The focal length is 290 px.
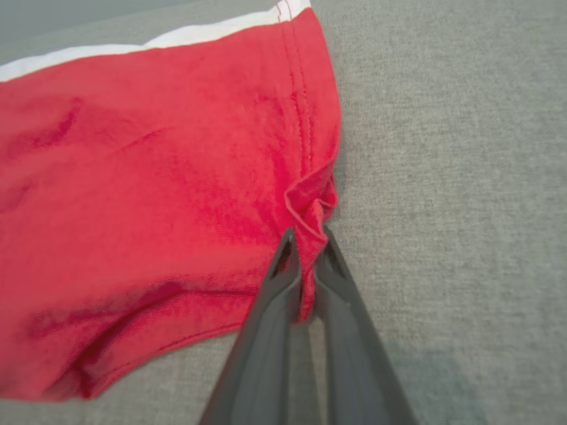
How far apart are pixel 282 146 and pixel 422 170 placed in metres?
0.053

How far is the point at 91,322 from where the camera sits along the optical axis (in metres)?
0.099

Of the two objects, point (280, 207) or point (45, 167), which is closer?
point (280, 207)

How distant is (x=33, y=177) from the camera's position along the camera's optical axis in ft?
0.425

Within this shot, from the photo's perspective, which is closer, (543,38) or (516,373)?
(516,373)

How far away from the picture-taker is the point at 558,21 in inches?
5.23

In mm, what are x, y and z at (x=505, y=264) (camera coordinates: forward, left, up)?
(85, -68, -16)

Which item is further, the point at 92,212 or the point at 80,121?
the point at 80,121

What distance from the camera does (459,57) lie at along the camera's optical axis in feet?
0.427

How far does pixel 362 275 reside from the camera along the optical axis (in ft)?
0.300

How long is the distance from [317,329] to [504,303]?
5.5 centimetres

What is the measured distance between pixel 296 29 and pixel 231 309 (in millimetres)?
129

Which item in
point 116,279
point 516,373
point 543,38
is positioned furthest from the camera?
point 543,38

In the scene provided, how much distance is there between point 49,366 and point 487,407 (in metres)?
0.130

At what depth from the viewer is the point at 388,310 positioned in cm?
8.6

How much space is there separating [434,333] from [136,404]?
90 mm

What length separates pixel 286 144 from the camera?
11.4 centimetres

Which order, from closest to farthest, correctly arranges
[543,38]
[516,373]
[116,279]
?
[516,373], [116,279], [543,38]

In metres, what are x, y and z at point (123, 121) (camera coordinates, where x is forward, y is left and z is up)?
(0.134, 0.072, 0.041)

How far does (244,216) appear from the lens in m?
0.105

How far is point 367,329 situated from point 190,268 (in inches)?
2.40

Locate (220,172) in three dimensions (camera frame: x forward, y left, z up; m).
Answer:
(0.113, 0.024, 0.015)

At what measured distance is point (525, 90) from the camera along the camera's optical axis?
0.375ft
